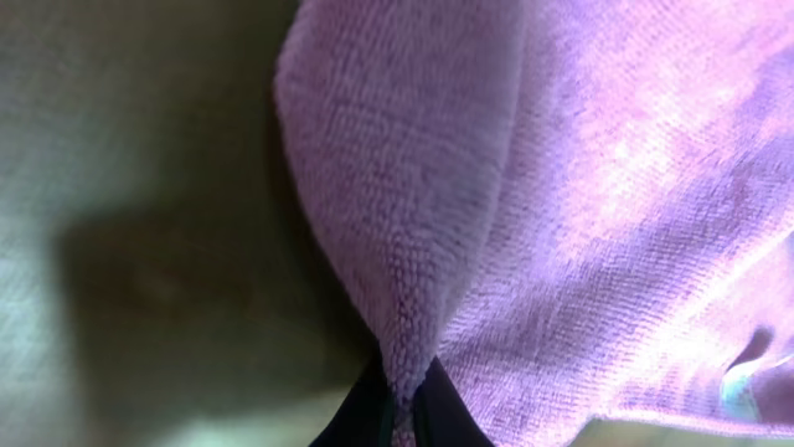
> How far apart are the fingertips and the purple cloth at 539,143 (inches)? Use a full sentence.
Measured from the fingertips, the purple cloth at 539,143 is 2.7 inches away.
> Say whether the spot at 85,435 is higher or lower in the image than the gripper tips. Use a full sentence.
In the image, the spot at 85,435 appears lower than the gripper tips.
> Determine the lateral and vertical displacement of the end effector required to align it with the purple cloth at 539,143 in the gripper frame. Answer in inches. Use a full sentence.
The alignment correction needed for the purple cloth at 539,143 in the gripper's own frame is 1.5 inches to the right and 1.8 inches up.
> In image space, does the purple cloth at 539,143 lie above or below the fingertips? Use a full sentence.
The purple cloth at 539,143 appears above the fingertips in the image.
